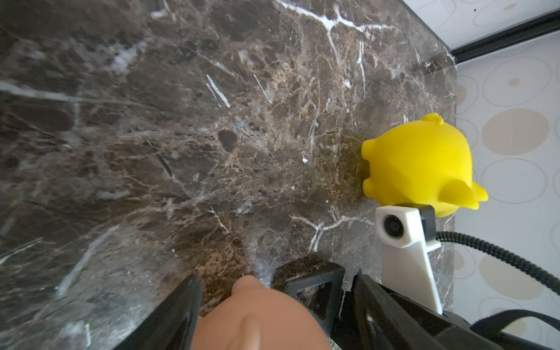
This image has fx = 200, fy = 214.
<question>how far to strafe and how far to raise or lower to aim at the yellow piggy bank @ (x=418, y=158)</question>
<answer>Right by 15.1 centimeters, up by 0.9 centimeters</answer>
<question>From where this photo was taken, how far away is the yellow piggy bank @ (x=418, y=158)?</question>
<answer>About 20.9 centimeters</answer>
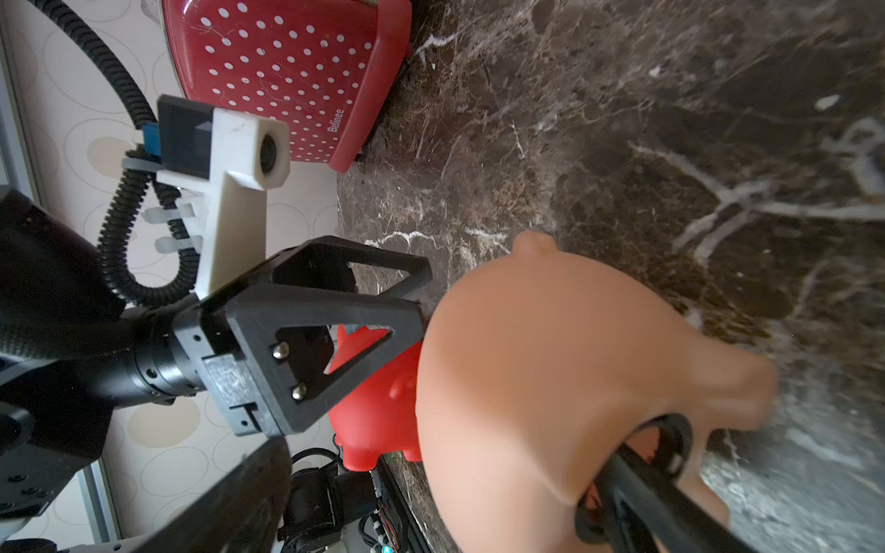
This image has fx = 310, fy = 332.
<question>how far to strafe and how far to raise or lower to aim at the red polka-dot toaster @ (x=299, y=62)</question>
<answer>Left by 13.0 centimeters, up by 12.3 centimeters</answer>
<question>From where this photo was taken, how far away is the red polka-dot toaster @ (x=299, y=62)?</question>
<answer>About 27.7 centimeters</answer>
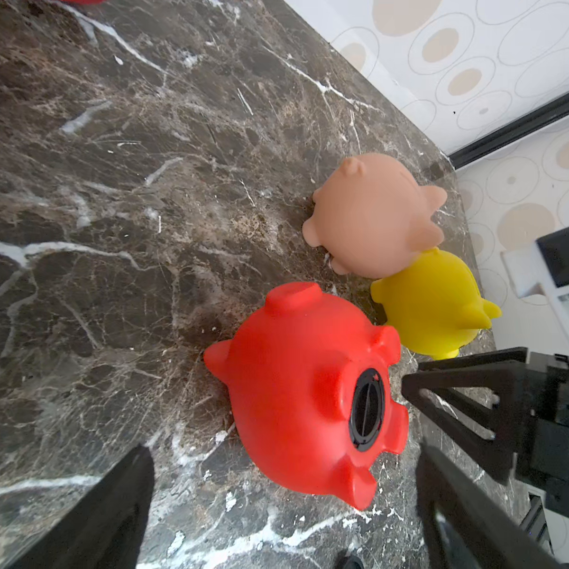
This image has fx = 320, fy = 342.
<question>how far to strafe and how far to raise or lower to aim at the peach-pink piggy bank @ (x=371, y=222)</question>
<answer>Right by 7.8 centimeters, up by 0.7 centimeters</answer>
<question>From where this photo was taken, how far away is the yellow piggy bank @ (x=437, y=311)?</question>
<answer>About 33.2 centimeters</answer>
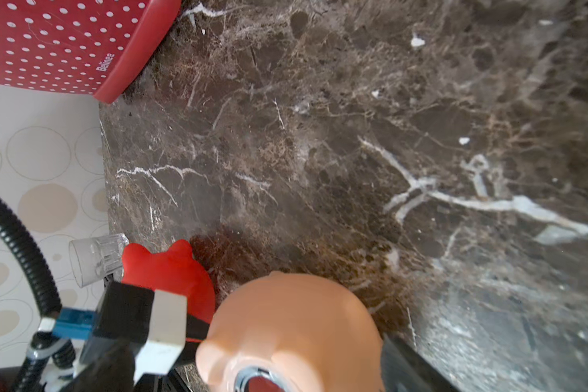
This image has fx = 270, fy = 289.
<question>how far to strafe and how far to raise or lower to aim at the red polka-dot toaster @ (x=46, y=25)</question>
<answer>Left by 20.5 centimeters, up by 11.2 centimeters</answer>
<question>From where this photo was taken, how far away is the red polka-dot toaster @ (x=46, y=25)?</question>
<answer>About 25.8 centimeters</answer>
